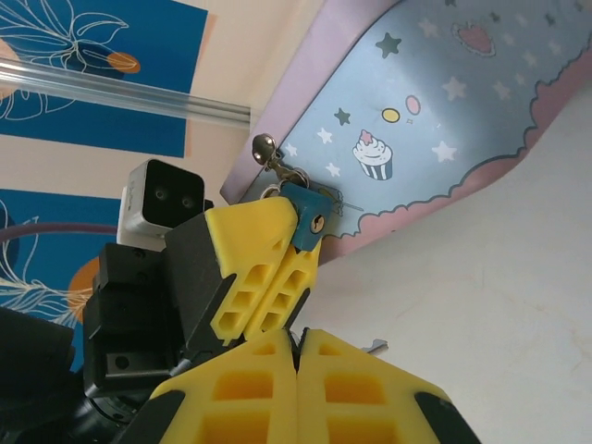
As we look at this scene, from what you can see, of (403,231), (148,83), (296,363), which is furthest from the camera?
(148,83)

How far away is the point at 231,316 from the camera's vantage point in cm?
16.1

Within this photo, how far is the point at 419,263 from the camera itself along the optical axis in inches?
10.46

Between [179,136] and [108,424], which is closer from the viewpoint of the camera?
[108,424]

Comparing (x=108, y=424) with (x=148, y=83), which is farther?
(x=148, y=83)

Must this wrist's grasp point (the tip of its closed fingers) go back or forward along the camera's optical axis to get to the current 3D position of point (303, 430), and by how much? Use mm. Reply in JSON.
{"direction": "back", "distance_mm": 39}

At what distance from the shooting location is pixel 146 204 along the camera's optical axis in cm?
20.2

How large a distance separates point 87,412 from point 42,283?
55.6 cm

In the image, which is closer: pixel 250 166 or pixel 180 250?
pixel 180 250

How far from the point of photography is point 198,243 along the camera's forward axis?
0.515ft

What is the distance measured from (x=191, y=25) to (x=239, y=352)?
66.7 cm

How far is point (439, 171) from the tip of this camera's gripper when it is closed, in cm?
7.1

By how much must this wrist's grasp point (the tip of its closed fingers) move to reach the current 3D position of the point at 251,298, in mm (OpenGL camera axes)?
(-20, 0, -65)

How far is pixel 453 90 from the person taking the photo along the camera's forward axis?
10.6 centimetres

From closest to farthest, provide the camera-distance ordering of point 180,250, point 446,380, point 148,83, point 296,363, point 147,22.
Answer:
point 296,363
point 180,250
point 446,380
point 147,22
point 148,83

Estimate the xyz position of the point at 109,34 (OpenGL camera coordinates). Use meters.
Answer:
(-0.321, 0.326, -0.629)

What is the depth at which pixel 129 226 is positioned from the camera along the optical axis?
0.205 m

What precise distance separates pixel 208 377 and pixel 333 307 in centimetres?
32.3

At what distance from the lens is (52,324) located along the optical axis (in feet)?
0.688

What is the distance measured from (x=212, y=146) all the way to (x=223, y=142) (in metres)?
0.029

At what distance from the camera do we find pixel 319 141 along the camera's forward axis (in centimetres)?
14.8

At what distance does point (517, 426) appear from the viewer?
0.186 m

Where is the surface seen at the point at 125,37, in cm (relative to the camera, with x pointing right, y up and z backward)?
(-29.7, 32.5, -63.7)

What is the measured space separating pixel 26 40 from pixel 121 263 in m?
0.696

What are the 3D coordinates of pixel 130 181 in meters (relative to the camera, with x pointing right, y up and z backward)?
(-0.097, 0.023, -0.216)

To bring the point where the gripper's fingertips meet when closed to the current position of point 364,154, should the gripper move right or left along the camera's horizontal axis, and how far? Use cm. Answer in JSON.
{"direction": "right", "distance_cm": 2.5}

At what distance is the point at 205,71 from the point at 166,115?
0.147 meters
